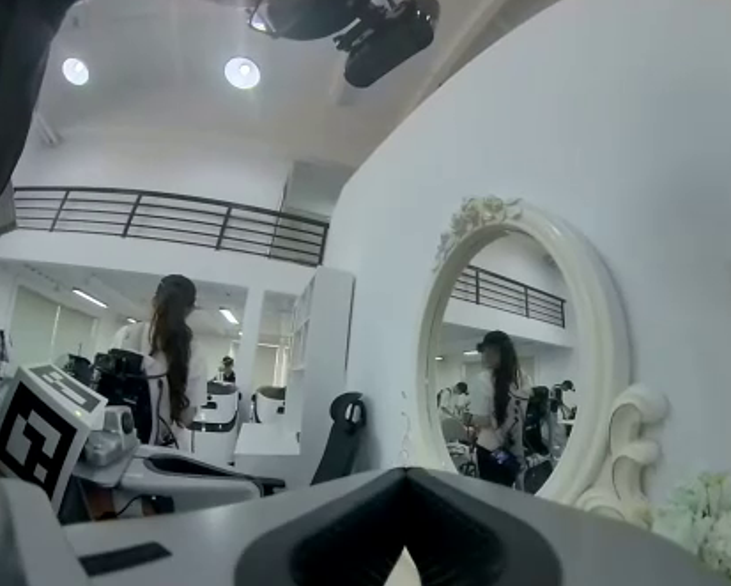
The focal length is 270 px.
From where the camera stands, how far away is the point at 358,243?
1.962m

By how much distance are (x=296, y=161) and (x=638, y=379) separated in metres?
5.577

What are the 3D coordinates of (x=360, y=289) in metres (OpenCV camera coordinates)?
(-0.033, -0.023, 1.629)

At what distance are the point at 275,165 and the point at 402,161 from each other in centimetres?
411.1

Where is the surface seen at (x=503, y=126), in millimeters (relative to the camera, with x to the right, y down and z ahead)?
(344, -459, 613)

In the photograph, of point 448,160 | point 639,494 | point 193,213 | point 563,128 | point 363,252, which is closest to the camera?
point 639,494

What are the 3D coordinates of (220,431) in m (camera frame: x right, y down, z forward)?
(-1.622, 1.410, 2.526)

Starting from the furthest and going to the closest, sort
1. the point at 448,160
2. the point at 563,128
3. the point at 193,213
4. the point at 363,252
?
the point at 193,213
the point at 363,252
the point at 448,160
the point at 563,128

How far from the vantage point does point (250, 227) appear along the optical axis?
4.129 m

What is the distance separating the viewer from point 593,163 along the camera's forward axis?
34.3cm

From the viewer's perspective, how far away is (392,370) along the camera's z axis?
0.944 meters

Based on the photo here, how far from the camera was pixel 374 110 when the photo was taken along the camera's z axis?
474.2cm

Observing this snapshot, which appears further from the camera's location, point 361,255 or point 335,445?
point 361,255

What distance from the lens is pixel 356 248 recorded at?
1966mm

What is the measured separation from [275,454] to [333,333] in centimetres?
78.2

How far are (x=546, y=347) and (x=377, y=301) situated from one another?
3.030ft

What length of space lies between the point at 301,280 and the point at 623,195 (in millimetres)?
3792

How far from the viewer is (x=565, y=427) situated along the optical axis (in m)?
0.287

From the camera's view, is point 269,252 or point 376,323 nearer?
point 376,323

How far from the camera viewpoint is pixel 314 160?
16.188 feet

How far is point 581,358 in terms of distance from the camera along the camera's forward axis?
275mm

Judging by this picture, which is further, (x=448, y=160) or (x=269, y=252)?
(x=269, y=252)

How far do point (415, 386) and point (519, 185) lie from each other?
0.561 meters
